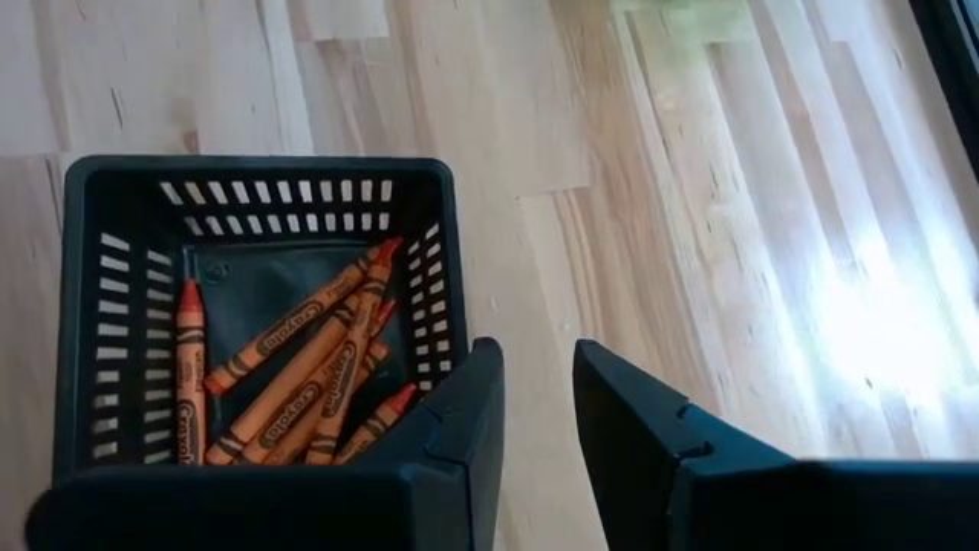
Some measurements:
* **TCP correction for the orange-red crayon @ (328,383):** 8 centimeters to the left; 5 centimeters down
* **jaw tip to the orange crayon @ (253,354) distance:** 13 centimeters
* **the orange-red crayon @ (328,383) camera range:** 19 centimeters
